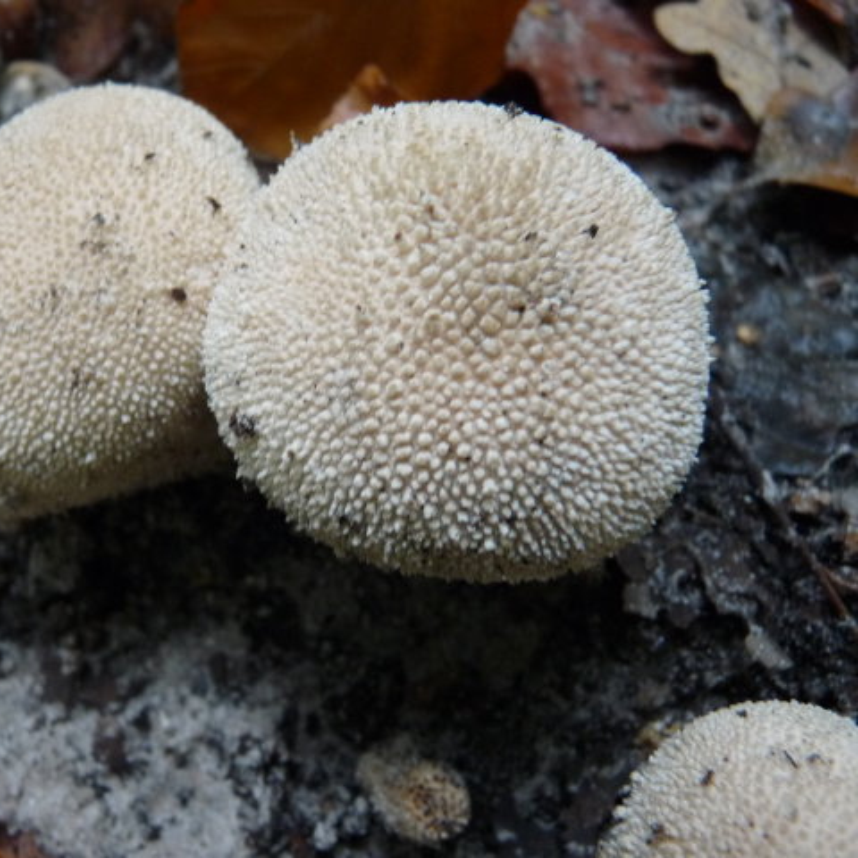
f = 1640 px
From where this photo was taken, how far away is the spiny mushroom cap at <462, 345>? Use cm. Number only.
12.9
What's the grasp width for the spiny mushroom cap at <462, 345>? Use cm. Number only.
4.0
